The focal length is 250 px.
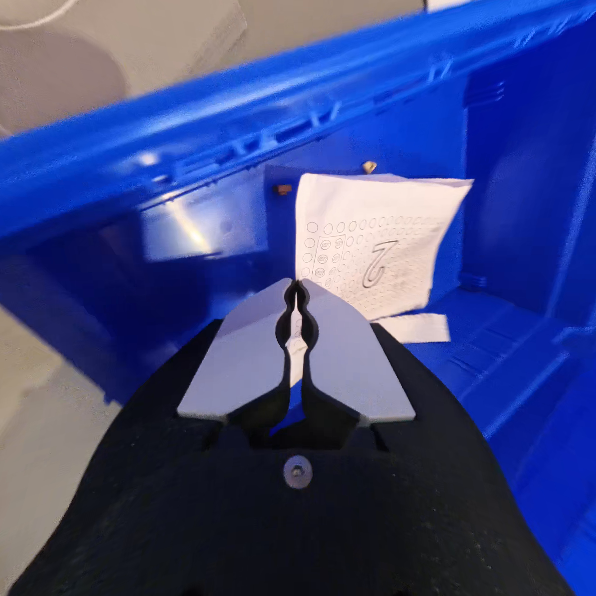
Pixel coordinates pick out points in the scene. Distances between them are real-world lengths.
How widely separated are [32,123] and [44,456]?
0.627 feet

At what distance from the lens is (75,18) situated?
105mm

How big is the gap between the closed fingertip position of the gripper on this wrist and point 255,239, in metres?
0.04

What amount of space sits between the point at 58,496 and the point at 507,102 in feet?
1.34

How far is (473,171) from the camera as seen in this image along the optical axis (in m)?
0.21

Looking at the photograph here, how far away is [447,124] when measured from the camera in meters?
0.19

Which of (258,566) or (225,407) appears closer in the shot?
(258,566)

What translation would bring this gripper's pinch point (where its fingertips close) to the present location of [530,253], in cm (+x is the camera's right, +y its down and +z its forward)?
(19.2, -2.8, 6.1)

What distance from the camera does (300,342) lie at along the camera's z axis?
18.4 centimetres

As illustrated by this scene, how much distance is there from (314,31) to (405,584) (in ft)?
0.76

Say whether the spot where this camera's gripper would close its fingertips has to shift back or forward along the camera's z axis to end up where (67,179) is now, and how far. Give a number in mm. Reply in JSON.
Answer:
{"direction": "back", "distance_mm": 106}

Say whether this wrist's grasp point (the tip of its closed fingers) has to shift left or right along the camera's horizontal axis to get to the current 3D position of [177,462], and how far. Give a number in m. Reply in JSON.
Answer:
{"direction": "left", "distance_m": 0.025}

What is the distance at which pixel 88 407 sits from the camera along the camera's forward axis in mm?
163

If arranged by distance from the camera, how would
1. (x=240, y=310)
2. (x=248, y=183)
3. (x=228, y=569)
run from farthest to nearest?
(x=248, y=183) → (x=240, y=310) → (x=228, y=569)

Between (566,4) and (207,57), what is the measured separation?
145mm

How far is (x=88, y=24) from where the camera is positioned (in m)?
0.11

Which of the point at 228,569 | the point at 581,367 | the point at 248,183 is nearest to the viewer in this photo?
the point at 228,569

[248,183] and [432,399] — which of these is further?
[248,183]

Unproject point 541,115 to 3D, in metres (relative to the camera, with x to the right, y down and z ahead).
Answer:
(0.155, -0.117, 0.160)

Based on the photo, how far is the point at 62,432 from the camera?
0.16 meters

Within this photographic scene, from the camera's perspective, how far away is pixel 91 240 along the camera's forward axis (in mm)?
115

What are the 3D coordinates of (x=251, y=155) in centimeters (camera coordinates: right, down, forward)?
(-1.7, -5.1, 9.0)

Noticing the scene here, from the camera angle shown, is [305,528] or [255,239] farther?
[255,239]

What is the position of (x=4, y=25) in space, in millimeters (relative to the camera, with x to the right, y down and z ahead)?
(-114, -106, 97)

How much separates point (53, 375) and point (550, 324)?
0.37 m

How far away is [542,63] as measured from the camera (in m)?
0.15

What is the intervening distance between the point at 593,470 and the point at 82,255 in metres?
0.31
